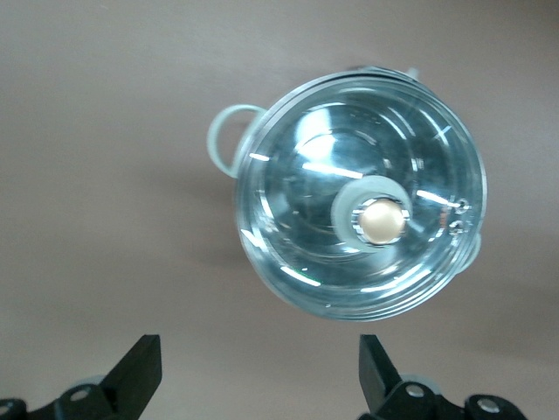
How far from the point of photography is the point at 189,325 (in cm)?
50.4

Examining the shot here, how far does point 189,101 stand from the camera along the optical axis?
0.424 m

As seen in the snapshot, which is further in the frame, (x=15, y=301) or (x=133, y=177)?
(x=15, y=301)

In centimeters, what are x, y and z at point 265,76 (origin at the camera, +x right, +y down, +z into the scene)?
(-2.0, -17.1, 42.2)

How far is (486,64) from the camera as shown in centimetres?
43.4

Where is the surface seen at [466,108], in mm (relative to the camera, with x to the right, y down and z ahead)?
(246, -139, 447)

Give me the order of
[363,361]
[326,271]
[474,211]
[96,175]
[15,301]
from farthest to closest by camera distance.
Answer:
1. [15,301]
2. [96,175]
3. [326,271]
4. [474,211]
5. [363,361]

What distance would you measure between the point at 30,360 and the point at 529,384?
80.5 centimetres

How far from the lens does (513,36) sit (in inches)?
16.80

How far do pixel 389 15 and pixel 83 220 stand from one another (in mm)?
475

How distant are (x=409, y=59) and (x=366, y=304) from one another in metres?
0.309

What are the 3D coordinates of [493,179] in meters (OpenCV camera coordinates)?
(0.298, -0.048, 0.475)

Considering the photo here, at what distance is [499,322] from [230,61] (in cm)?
55.9

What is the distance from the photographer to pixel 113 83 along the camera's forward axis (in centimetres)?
41.3

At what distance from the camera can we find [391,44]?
0.421 metres

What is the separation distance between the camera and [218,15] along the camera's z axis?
1.317 feet

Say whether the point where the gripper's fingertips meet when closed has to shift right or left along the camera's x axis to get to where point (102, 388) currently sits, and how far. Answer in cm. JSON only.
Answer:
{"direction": "left", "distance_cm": 4.9}

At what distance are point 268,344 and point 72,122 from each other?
410 millimetres

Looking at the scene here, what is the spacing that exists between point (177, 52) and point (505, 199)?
48.6 centimetres

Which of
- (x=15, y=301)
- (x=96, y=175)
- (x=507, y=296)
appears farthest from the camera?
(x=507, y=296)

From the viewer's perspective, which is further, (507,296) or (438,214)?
(507,296)

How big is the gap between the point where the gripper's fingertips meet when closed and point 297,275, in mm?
210

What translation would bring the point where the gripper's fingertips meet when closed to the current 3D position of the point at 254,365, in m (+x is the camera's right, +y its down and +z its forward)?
(-0.033, 0.175, 0.365)

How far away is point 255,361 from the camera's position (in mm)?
528

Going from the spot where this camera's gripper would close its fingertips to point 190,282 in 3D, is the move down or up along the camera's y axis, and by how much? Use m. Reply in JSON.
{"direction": "down", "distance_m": 0.036}

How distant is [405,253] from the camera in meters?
0.379

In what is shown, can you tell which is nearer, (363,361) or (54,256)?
(363,361)
